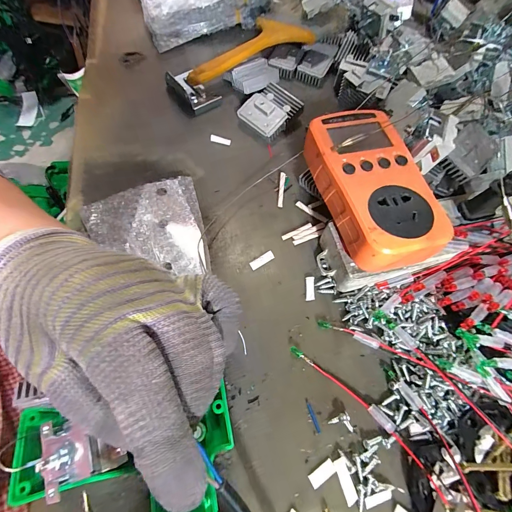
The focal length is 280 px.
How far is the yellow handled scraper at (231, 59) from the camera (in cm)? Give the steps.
Opposite edges: (177, 102), (303, 26)
Real size ≈ 16.6 cm
Apparent size = √((303 - 177)² + (102 - 26)²) = 147 px
Depth = focal length × real size / apparent size = 280 × 16.6 / 147 = 31.6 cm
